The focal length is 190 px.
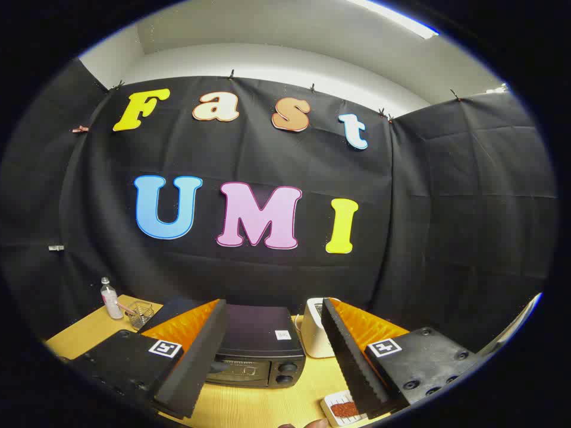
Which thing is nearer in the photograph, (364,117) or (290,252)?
(290,252)

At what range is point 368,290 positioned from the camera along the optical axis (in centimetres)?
100.9

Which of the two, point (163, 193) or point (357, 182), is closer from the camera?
point (163, 193)

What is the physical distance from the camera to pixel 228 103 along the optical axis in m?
0.831

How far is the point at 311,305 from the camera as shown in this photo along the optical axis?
545 mm

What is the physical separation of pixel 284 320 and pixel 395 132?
1416 millimetres

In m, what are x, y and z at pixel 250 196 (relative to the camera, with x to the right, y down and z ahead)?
(-0.151, -0.089, 0.840)

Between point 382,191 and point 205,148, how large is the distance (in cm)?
99.8

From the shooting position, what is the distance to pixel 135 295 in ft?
2.080

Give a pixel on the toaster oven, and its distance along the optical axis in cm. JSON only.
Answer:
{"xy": [257, 350], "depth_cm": 26.4}

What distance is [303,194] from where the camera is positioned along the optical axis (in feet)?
3.003

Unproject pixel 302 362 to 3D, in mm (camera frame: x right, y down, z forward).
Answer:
(35, 294, 239)

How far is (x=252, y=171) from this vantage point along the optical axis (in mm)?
850

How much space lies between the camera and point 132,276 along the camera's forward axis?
0.641 meters

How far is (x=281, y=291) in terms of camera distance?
847 mm

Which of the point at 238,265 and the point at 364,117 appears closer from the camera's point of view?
the point at 238,265

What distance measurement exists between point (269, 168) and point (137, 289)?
2.996 ft

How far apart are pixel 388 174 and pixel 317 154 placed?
0.497 m
